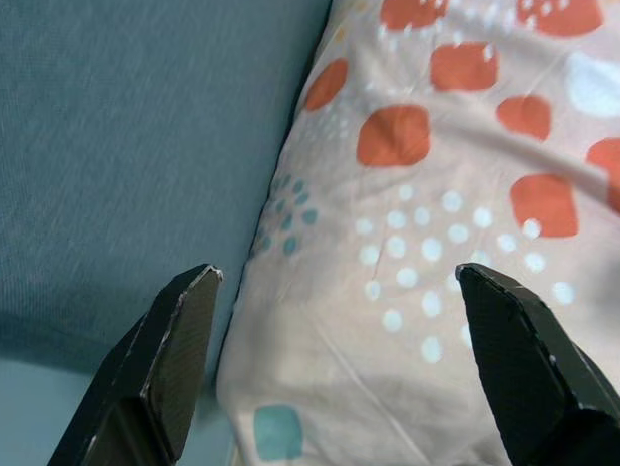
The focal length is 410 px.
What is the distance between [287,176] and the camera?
359 millimetres

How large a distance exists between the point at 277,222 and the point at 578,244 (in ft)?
0.685

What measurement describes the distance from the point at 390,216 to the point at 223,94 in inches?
5.61

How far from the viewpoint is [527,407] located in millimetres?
77

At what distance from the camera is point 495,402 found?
0.090 metres

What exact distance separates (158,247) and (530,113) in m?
0.269

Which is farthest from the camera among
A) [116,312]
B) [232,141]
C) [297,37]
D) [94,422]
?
[297,37]

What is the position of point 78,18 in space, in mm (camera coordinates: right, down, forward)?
(-89, -82, 156)

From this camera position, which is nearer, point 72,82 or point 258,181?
point 72,82

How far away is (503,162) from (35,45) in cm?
27.0

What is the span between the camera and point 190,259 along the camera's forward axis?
25.9cm

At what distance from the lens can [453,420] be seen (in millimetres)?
242

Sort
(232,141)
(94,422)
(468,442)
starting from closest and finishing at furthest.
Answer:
1. (94,422)
2. (468,442)
3. (232,141)

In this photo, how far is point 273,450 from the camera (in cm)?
27.5

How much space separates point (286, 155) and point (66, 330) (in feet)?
0.839

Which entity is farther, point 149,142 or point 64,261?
point 149,142

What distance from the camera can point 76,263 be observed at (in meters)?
0.168

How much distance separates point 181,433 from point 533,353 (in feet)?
0.229

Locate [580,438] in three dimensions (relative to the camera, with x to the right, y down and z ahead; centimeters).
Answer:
(4.4, 3.4, 6.7)

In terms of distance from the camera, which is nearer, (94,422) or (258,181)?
(94,422)

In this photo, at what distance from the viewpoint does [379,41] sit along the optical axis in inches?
14.50

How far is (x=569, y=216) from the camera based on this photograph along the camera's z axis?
264 millimetres

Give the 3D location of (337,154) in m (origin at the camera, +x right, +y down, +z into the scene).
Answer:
(0.022, -0.063, 0.330)
